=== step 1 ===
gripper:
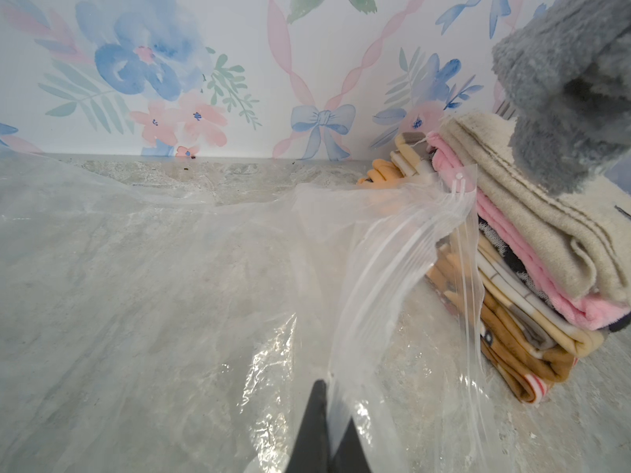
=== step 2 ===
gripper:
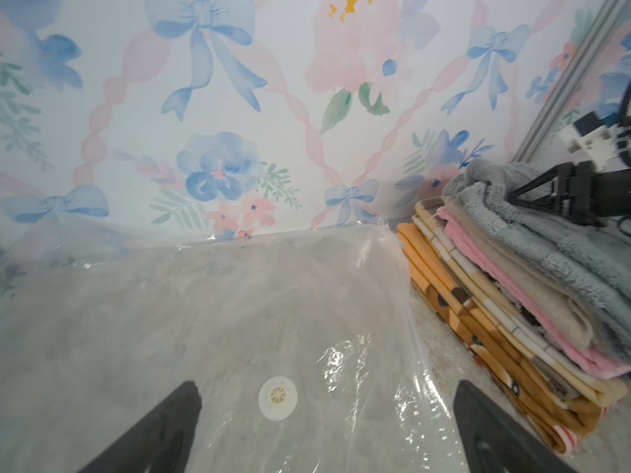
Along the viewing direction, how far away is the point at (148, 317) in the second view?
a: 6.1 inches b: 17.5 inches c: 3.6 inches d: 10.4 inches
b
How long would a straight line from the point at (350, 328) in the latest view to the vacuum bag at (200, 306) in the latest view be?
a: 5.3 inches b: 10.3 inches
b
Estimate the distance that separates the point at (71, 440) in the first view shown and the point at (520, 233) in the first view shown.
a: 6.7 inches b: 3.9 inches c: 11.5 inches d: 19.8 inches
d
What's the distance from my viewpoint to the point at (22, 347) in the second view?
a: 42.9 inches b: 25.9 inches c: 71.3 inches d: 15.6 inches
d
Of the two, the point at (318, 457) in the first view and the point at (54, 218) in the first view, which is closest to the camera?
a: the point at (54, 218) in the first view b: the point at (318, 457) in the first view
b
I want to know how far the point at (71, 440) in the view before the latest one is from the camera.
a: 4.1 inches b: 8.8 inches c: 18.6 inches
b
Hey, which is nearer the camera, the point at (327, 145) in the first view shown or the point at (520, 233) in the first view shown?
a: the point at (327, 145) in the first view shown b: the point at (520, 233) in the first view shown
b
